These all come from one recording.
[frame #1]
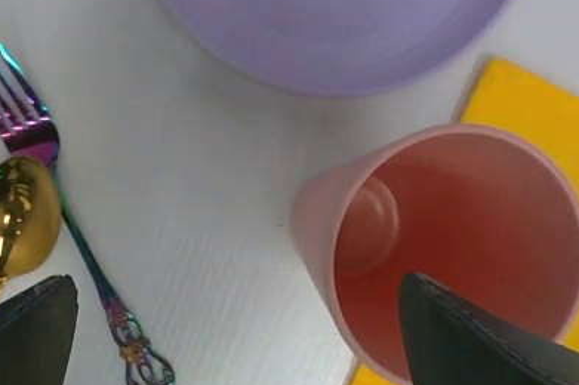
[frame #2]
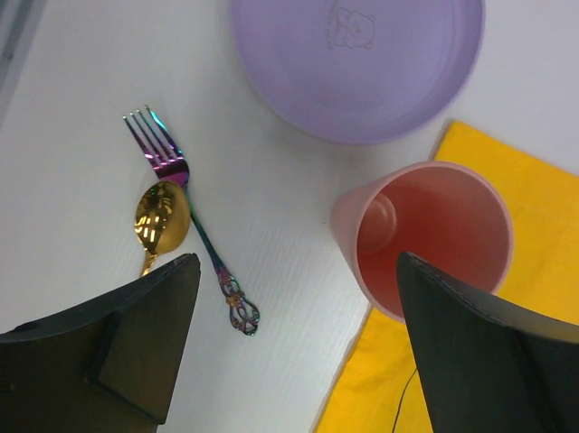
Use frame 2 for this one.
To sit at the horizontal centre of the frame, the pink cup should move left.
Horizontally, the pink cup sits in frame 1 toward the right.
